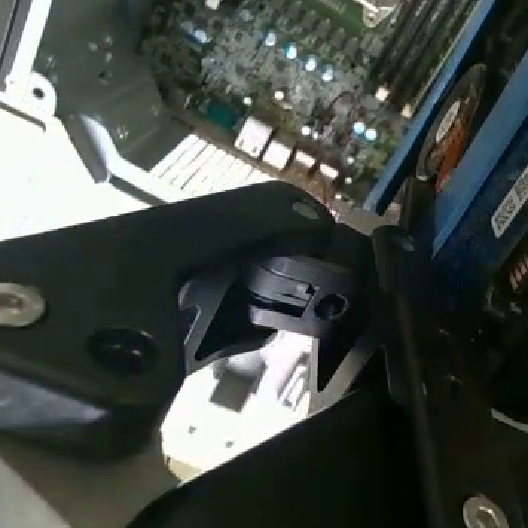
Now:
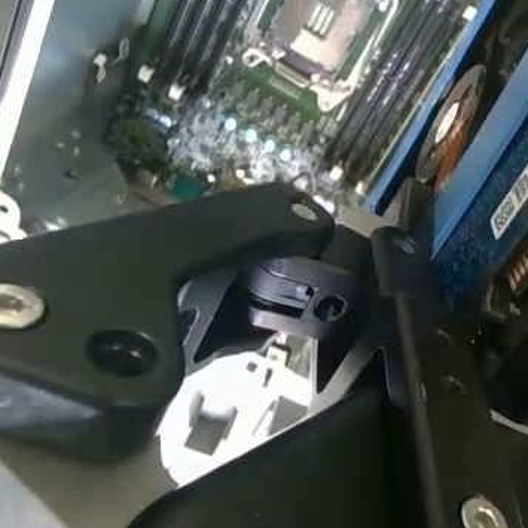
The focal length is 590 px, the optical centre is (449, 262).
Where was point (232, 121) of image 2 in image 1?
[272, 36]
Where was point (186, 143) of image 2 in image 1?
[221, 63]
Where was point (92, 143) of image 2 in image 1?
[125, 53]
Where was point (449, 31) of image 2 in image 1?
out of view
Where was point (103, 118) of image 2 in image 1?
[136, 27]
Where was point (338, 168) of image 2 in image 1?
[383, 90]
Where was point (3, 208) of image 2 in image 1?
[38, 92]
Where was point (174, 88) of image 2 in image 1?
out of view
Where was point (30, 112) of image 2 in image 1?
out of view
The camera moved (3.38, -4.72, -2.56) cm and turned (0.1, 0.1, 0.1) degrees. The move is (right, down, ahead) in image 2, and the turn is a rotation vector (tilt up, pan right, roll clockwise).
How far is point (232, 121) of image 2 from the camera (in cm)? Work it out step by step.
Same point in image 1: (272, 36)
Lens distortion: small
Without the rotation = (272, 36) rotated by (-0.1, -0.1, -0.1) degrees = (271, 37)
Parallax in y = 37 - 121 = -84 px
Pixels from centre = 37 - 262 = -225 px
Depth = (focal length * move down - pixels from centre * move ahead) / parallax = (590 * (-4.72) - (-225) * (-2.56)) / (-84) = (-2784.8 - 576) / (-84) = -3360.8 / (-84) = 40.0 cm
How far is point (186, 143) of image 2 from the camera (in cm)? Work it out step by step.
Same point in image 1: (221, 63)
Lens distortion: small
Without the rotation = (221, 63) rotated by (-0.1, -0.1, -0.1) degrees = (220, 64)
Parallax in y = 64 - 143 = -79 px
Pixels from centre = 64 - 262 = -198 px
Depth = (focal length * move down - pixels from centre * move ahead) / parallax = (590 * (-4.72) - (-198) * (-2.56)) / (-79) = (-2784.8 - 506.88) / (-79) = -3291.68 / (-79) = 41.7 cm
